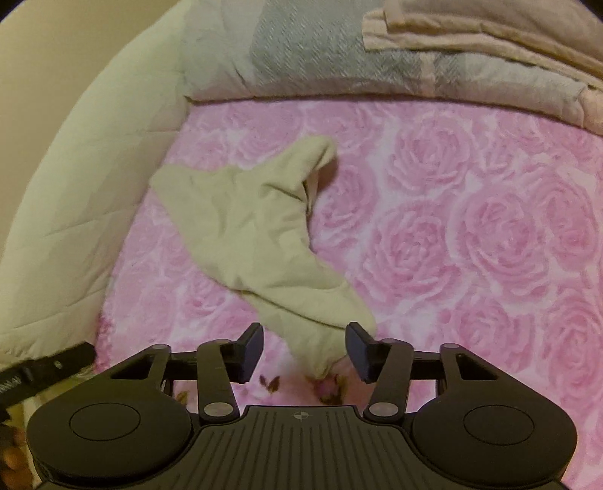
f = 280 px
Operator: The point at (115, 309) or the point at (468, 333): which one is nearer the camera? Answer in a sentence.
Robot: I'd say the point at (468, 333).
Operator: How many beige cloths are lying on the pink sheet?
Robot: One
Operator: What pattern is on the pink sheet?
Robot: Large roses
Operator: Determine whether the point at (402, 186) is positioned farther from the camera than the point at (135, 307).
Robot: no
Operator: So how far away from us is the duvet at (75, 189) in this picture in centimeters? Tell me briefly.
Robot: Around 41.0 centimeters.
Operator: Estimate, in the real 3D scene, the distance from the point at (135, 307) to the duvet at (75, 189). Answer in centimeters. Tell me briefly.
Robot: roughly 26.6 centimeters
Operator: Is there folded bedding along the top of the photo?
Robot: Yes, there is
